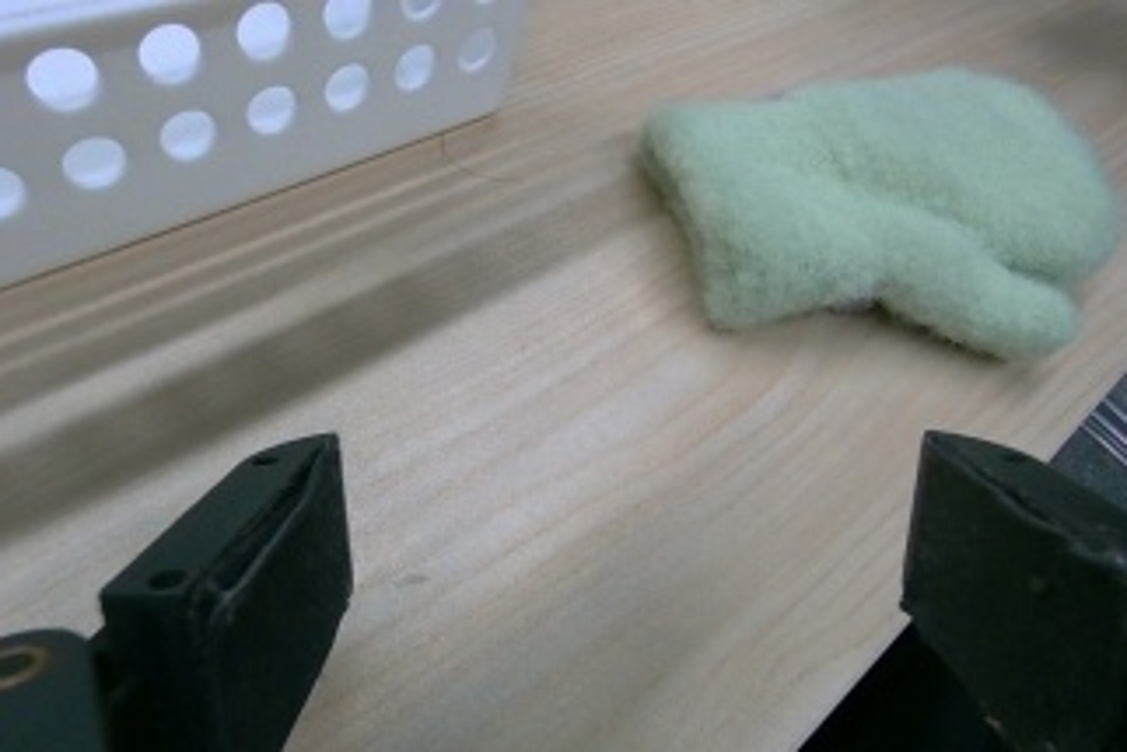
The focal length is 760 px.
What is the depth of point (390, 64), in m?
0.141
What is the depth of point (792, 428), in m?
0.152
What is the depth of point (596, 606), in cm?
12.4
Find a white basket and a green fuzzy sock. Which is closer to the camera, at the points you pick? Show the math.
White basket: at (54, 131), depth ≈ 10.9 cm
Green fuzzy sock: at (908, 190), depth ≈ 16.7 cm
Comparison: 10.9 < 16.7
Closer: white basket
